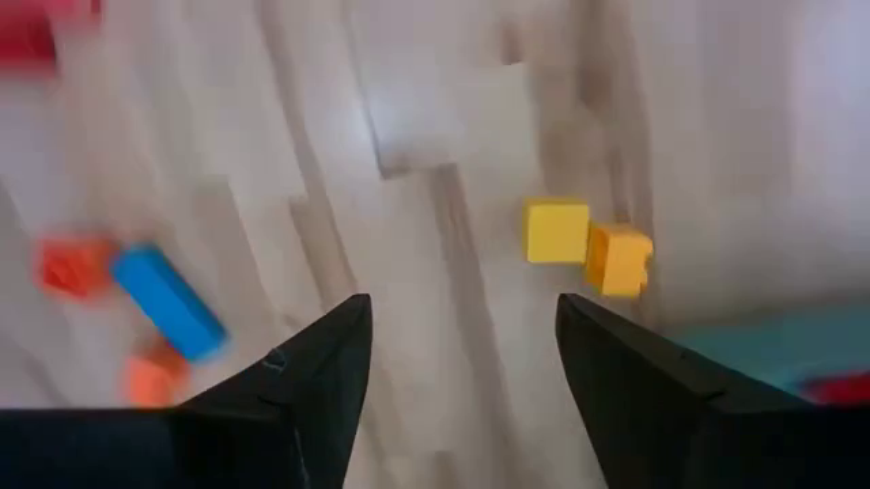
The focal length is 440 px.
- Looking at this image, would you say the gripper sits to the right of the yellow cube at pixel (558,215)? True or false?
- false
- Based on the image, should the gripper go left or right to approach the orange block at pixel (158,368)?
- left
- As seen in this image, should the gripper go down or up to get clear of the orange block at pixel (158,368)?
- up
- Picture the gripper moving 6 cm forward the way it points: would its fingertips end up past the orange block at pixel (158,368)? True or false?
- false
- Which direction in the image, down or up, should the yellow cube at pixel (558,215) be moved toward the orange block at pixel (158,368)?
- down
